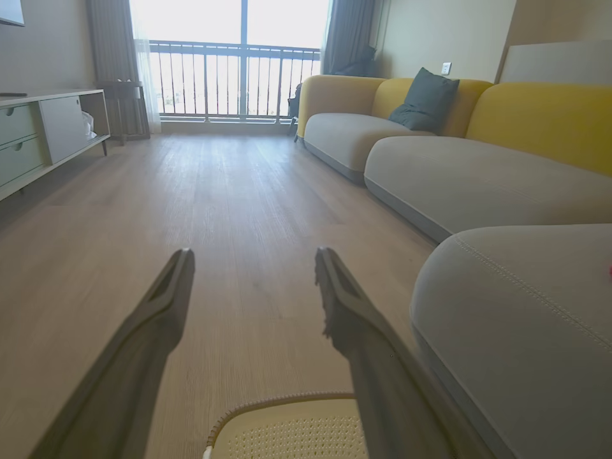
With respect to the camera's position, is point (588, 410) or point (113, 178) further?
point (113, 178)

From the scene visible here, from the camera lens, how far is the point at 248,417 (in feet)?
1.564

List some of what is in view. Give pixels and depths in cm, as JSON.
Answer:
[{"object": "yellow-backed sofa", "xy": [466, 167], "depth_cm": 121.8}, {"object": "grey seat", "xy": [527, 318], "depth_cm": 50.2}]

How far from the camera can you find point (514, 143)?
1591 mm

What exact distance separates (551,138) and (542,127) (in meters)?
0.076

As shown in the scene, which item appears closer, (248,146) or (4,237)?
(4,237)

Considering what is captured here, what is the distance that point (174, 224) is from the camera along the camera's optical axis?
1.351m

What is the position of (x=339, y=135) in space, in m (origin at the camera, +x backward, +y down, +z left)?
(-2.162, -0.642, -0.222)

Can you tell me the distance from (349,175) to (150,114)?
7.653ft

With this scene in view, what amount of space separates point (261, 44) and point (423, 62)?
1697 mm

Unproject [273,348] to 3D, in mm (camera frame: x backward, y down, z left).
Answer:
(-784, 297, 84)

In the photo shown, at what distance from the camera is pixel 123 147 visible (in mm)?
2615

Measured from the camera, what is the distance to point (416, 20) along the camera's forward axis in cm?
263.2

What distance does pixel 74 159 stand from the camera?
2.175m

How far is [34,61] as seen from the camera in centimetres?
177.5

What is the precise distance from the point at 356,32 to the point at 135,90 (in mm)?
2327

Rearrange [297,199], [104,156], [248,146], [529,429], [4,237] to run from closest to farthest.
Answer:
[529,429] → [4,237] → [297,199] → [104,156] → [248,146]

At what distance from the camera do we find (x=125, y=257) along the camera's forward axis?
1.077 m
